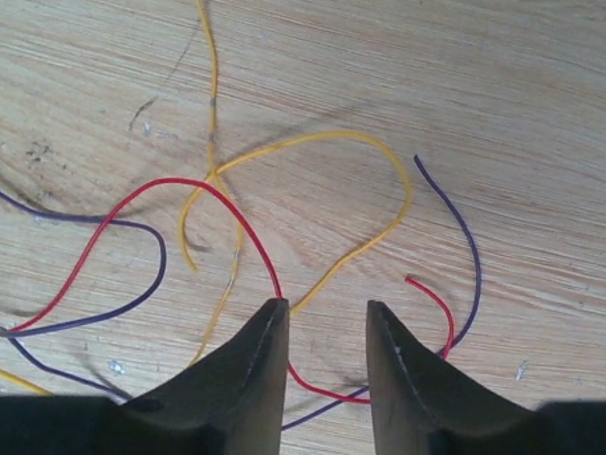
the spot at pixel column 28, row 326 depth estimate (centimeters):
22
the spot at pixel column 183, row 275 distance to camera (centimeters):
22
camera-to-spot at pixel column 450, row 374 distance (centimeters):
9
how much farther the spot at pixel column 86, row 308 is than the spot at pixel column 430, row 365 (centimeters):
12
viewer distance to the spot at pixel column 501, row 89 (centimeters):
21
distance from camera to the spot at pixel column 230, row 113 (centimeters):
21
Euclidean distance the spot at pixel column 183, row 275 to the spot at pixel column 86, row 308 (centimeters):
4
